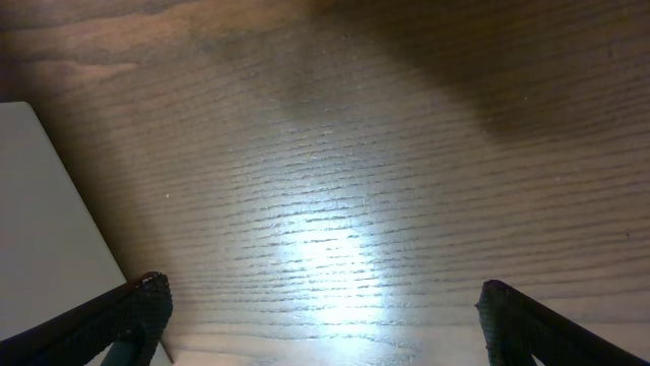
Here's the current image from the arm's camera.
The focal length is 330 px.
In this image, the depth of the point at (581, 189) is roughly 142 mm.
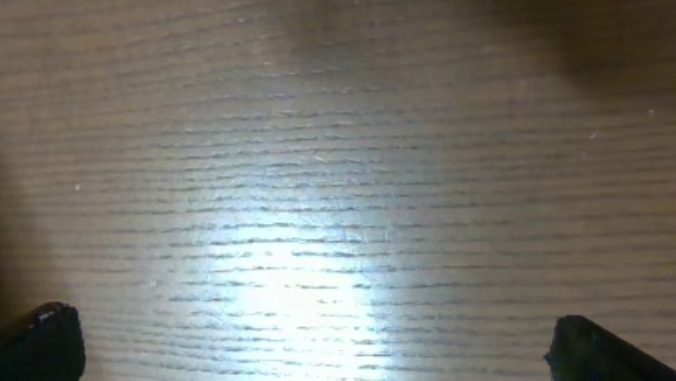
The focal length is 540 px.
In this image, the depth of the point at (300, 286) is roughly 181 mm.
